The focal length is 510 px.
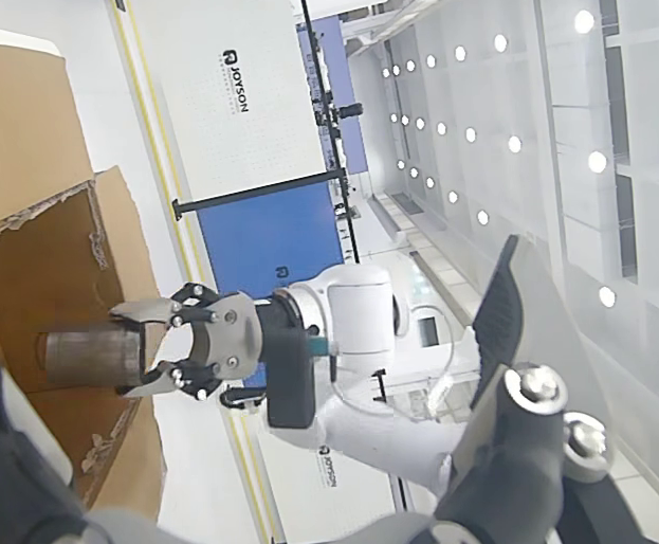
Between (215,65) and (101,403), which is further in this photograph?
(215,65)

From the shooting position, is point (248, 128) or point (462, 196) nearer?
point (248, 128)

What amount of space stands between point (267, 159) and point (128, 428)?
9.292 feet

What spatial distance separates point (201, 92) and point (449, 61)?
511.2 cm

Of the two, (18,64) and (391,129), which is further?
(391,129)

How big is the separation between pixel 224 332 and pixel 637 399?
19.656 feet

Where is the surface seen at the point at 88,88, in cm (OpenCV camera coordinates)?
(-115.4, -87.8, 224.2)

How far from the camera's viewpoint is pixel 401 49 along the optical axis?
285.58 inches

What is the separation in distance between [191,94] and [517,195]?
4853 millimetres

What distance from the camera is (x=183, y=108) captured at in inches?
118.37

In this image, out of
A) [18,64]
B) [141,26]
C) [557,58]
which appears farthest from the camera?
[557,58]

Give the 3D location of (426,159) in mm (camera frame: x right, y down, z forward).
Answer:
(1441, -1674, 7645)

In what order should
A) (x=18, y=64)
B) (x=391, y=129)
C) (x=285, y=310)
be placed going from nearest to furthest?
(x=18, y=64) < (x=285, y=310) < (x=391, y=129)

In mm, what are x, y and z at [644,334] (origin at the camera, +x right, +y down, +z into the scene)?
(3079, 606, 5364)

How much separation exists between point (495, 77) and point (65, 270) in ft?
22.765

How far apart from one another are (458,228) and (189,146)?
5.301 metres

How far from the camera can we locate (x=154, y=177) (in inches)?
118.74

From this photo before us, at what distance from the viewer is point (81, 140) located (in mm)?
438

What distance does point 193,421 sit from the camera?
302.5 cm

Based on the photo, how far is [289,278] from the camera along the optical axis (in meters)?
3.501

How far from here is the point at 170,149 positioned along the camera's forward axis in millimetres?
3098

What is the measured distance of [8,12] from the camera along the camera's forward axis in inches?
64.20

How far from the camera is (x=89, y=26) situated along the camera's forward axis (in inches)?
92.07
